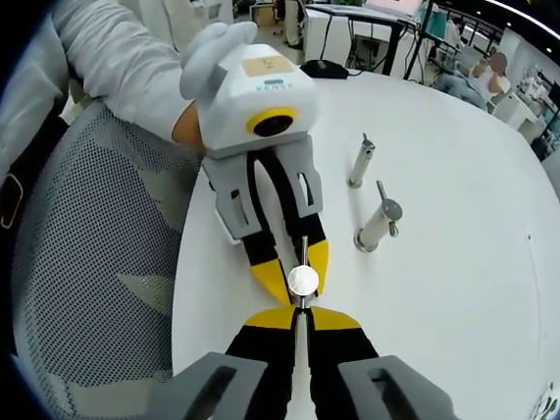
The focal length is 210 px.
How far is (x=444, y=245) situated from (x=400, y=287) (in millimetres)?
86

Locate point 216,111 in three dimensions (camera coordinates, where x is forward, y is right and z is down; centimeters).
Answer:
(9.2, -3.2, -4.9)

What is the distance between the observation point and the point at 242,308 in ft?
0.557

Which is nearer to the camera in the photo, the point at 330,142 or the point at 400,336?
the point at 400,336

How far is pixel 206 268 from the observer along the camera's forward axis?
0.624ft

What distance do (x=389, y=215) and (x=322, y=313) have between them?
0.088 meters

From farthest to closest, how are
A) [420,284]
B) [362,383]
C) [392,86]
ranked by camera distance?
[392,86] → [420,284] → [362,383]

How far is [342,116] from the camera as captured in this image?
1.004 ft

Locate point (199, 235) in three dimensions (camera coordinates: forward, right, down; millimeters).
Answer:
(209, -86, 26)

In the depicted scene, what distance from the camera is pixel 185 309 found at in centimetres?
16.9

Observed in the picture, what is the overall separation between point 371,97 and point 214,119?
0.374 m

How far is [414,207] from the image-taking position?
0.216 metres

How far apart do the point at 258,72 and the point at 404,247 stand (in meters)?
0.208

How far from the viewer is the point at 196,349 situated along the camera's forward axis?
14.9cm

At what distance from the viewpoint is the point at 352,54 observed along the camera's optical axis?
1834 mm

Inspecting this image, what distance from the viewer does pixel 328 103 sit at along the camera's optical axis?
32.7 cm

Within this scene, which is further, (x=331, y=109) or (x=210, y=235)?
(x=331, y=109)

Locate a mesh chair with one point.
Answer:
[83, 275]
